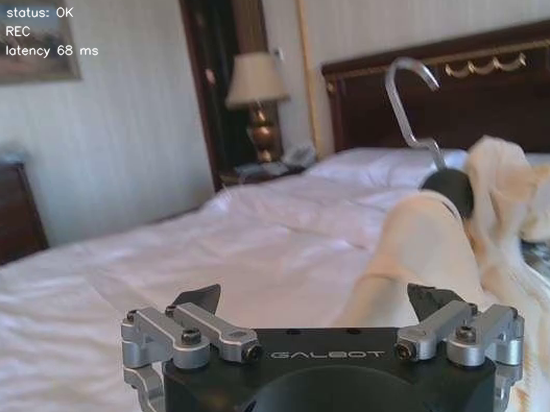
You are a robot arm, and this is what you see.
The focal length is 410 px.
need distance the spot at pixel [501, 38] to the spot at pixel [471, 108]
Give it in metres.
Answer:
0.32 m
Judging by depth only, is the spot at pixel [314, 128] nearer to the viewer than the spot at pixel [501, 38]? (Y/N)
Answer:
N
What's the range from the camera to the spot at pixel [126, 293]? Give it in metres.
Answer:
1.12 m
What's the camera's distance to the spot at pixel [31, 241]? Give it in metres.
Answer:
2.81 m
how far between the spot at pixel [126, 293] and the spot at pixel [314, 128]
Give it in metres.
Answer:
1.93 m
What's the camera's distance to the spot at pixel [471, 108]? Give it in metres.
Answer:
1.85 m
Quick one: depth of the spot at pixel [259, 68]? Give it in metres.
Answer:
2.64 m
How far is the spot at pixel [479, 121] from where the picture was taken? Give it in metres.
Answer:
1.84 m
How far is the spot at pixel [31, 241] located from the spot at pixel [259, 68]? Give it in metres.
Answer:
1.90 m
